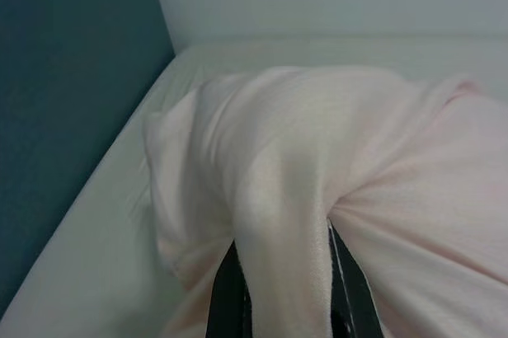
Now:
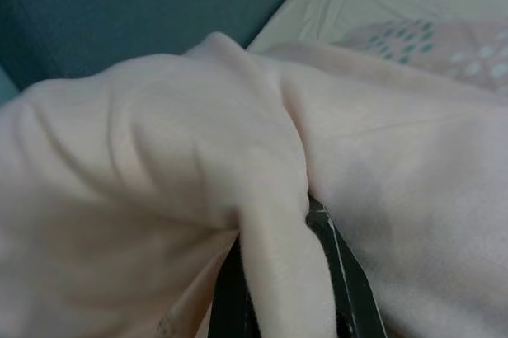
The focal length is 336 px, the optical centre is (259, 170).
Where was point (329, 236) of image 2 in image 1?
on the gripper
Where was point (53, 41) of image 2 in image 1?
out of view
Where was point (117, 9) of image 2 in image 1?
out of view
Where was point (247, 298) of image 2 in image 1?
on the gripper
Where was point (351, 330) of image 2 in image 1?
on the gripper
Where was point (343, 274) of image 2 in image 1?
on the gripper
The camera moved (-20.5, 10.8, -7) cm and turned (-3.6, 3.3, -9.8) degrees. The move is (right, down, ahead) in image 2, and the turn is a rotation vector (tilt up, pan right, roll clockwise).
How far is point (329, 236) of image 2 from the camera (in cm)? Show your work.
Match in image 1: it moves with the camera, so can't triangulate
Depth ≈ 7.8 cm
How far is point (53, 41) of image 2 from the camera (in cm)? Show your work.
Match in image 1: out of view, so can't triangulate
Depth ≈ 28.7 cm
